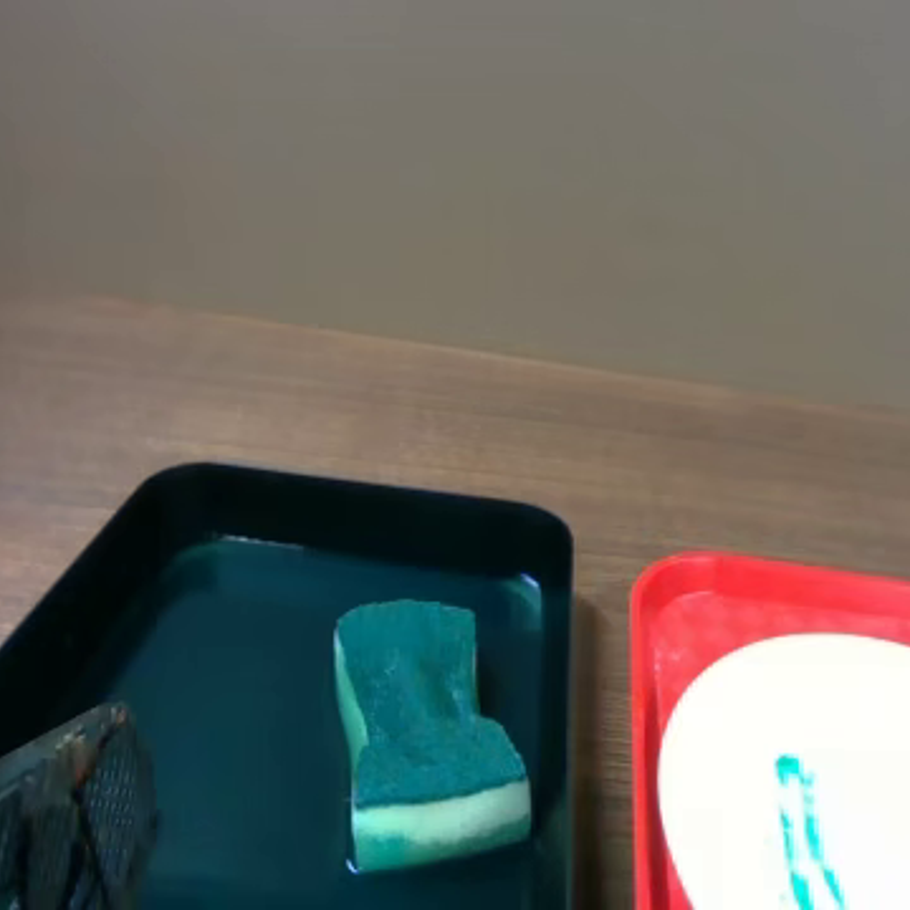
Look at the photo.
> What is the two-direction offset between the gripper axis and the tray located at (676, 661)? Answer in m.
right 0.048 / down 0.161
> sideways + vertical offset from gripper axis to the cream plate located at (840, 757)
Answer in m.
right 0.107 / down 0.171
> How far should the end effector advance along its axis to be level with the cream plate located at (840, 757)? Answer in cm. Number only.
16.2
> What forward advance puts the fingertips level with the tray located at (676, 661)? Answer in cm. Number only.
20.7
